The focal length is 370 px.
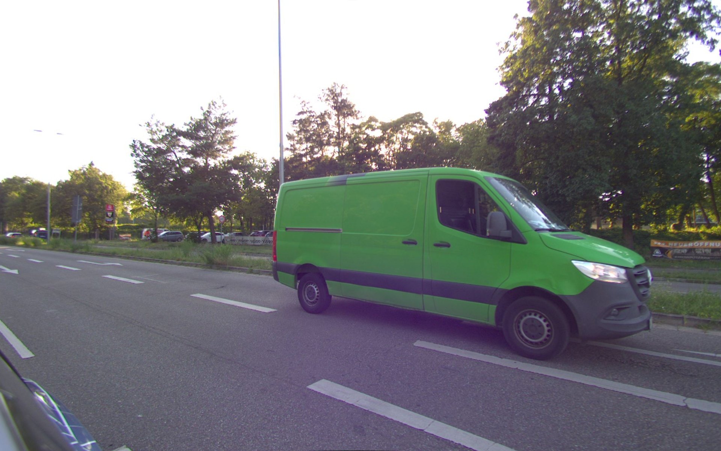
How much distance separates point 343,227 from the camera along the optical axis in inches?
239

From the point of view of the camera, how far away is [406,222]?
5.27 metres

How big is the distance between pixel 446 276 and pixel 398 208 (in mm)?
1171

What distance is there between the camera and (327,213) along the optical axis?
6301mm

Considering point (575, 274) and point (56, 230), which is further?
point (56, 230)

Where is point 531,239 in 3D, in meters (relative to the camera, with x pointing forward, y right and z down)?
(4.30, 2.03, 0.18)

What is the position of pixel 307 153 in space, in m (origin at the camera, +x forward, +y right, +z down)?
(51.04, -6.47, -9.28)

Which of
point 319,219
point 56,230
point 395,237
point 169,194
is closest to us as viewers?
point 395,237

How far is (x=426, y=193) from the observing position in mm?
6030

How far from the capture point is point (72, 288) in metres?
10.1

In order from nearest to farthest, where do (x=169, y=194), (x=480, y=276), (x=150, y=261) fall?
(x=480, y=276), (x=150, y=261), (x=169, y=194)

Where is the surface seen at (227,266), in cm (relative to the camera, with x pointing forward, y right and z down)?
(1379, -469, 150)

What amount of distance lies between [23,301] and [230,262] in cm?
647

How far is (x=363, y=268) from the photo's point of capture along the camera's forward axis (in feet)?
18.8

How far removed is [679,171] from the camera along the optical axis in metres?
19.0

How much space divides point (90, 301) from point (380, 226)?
21.9ft

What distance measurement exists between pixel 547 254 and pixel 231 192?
35.5 meters

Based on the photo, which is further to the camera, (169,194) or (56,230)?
(56,230)

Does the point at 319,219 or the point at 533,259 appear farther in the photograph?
the point at 319,219

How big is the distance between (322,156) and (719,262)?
44.0 m

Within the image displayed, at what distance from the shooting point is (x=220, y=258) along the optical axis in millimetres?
13918

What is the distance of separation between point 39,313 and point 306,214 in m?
5.24

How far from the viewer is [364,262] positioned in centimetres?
573
